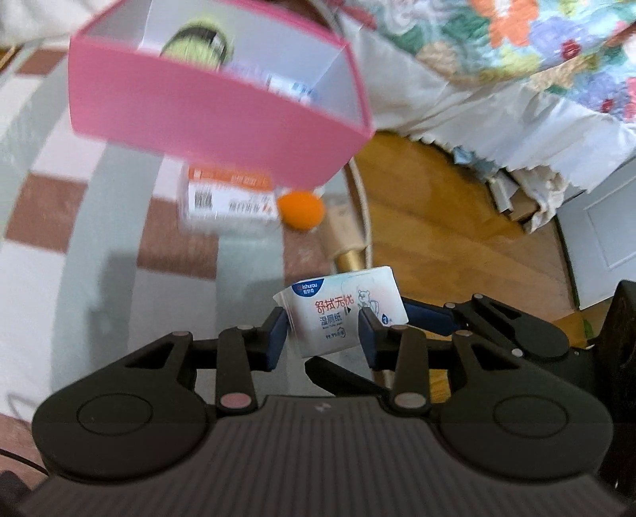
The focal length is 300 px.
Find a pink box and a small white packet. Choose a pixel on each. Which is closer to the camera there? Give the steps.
Pink box: at (131, 96), depth ≈ 18.2 cm
Small white packet: at (323, 308), depth ≈ 15.3 cm
Comparison: 15.3 < 18.2
Answer: small white packet
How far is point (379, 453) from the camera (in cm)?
4.5
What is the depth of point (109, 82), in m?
0.164
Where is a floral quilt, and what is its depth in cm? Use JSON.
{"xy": [504, 42], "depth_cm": 30.2}
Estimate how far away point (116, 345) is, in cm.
16.7
